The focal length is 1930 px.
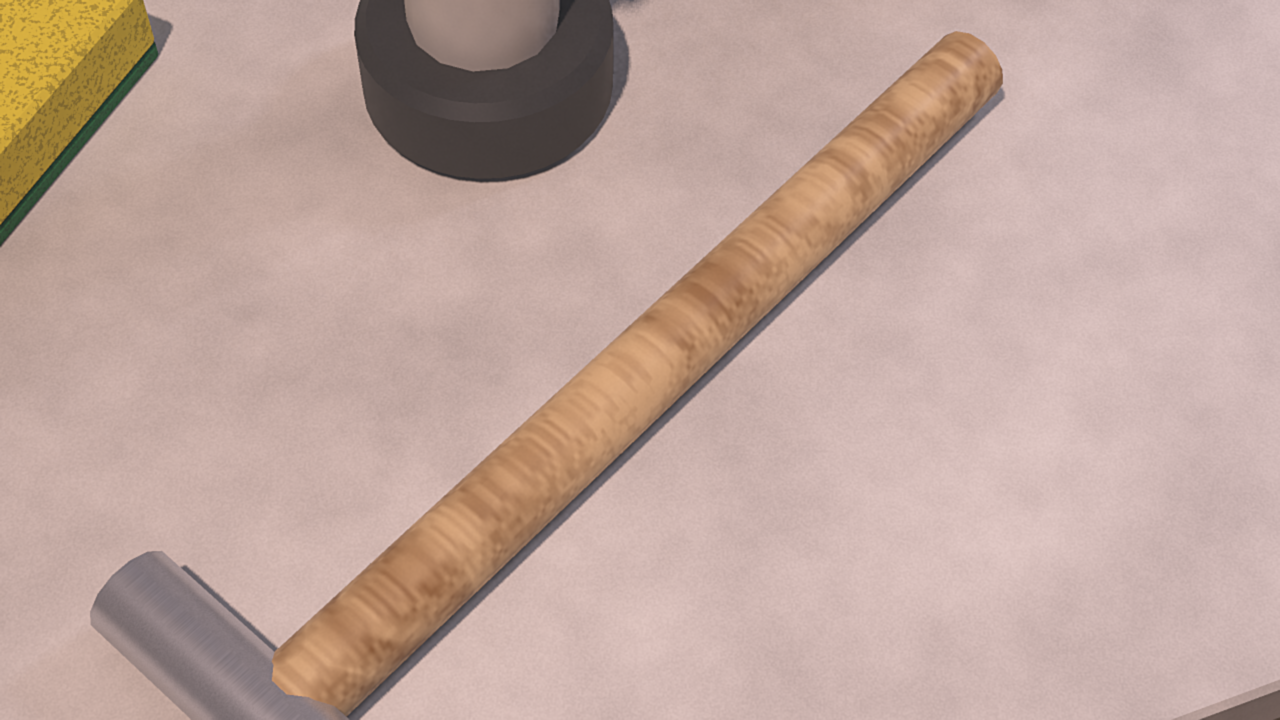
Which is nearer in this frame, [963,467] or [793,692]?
[793,692]

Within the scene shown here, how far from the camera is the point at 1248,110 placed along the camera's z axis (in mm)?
629

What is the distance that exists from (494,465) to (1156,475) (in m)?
0.190

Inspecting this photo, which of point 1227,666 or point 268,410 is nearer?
point 1227,666

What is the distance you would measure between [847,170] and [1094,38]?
12.2 cm

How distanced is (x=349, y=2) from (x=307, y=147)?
0.064m

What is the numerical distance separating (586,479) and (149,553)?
0.388ft

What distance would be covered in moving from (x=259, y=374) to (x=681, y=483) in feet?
0.422

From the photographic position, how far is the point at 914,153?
0.592 metres

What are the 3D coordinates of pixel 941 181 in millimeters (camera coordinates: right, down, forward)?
(96, -57, 610)

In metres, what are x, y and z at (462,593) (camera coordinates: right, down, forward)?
(-0.047, 0.062, 0.510)

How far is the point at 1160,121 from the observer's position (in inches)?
24.64

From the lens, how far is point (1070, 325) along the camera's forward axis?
1.905 feet

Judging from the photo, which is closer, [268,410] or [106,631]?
[106,631]

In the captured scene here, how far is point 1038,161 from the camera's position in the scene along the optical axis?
2.020 feet

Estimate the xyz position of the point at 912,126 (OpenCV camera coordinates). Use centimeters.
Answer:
(8.4, -7.2, 59.2)

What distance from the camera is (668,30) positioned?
2.113 ft

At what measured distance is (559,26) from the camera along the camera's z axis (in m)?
0.597

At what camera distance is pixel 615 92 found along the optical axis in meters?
0.629

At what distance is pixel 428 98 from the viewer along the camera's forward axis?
581mm

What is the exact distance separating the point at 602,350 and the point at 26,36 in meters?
0.208
